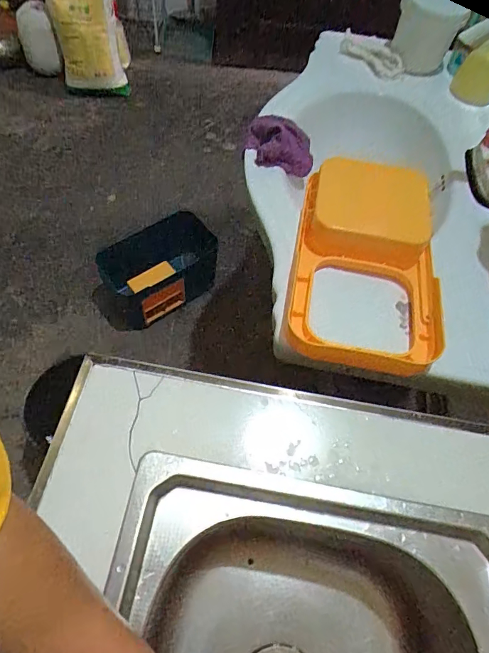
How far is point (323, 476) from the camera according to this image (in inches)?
18.49

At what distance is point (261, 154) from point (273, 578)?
0.627 metres

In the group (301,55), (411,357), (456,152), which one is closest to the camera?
(411,357)

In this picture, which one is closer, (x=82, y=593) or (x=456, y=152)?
(x=82, y=593)

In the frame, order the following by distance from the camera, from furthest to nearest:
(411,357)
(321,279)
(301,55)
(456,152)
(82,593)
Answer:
(301,55) > (456,152) > (321,279) > (411,357) > (82,593)

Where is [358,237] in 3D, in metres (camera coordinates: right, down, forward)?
(0.159, -0.125, 0.609)

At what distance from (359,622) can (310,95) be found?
874mm

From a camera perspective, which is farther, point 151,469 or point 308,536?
point 308,536

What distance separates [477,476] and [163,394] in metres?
0.357

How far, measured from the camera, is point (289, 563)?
0.574 m

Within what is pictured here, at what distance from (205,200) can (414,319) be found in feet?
1.088

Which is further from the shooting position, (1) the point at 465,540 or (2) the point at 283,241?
(2) the point at 283,241

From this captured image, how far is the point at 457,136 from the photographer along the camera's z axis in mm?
758

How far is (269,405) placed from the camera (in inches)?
19.97

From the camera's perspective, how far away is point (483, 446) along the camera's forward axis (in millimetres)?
488

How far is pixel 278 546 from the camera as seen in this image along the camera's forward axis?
572 millimetres

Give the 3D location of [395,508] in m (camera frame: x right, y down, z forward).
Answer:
(0.157, 0.189, 0.453)

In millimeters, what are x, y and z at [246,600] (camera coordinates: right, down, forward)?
(3, 354, 564)

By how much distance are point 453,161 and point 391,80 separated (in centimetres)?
22.4

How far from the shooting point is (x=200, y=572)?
0.568m

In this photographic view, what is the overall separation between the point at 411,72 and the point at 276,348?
641mm

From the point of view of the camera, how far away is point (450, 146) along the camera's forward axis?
747 mm

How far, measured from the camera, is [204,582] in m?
0.566
